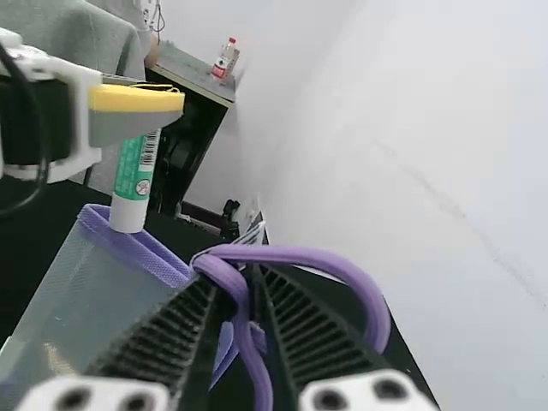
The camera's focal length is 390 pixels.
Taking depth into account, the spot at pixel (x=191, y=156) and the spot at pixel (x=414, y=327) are one hundred fifty-one centimetres apart.
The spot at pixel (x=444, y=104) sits eighty-six centimetres from the camera.
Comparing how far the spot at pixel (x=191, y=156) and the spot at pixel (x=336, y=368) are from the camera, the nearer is the spot at pixel (x=336, y=368).
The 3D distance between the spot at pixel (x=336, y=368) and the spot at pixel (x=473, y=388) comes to sixty centimetres.
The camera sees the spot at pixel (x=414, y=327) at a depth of seventy centimetres.
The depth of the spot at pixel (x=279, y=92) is one hundred eighty centimetres.
